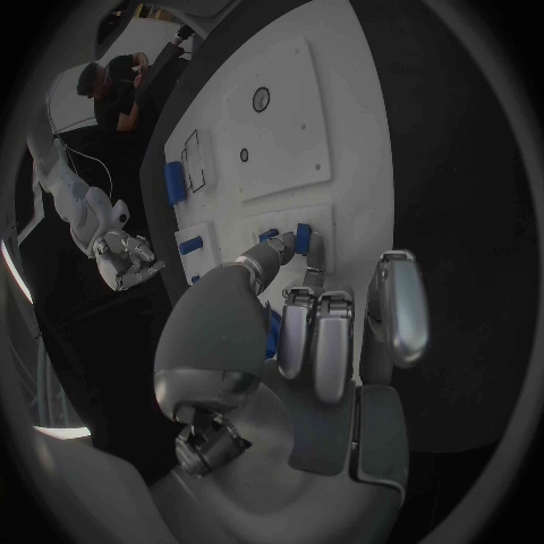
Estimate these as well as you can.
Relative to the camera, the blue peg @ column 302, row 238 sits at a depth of 5.0 in.
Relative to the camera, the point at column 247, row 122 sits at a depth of 5.1 in.
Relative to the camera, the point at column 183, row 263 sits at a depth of 12.4 in.
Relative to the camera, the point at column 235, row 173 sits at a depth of 6.7 in.
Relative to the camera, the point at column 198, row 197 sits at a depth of 8.9 in.
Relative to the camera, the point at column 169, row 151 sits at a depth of 9.5 in.
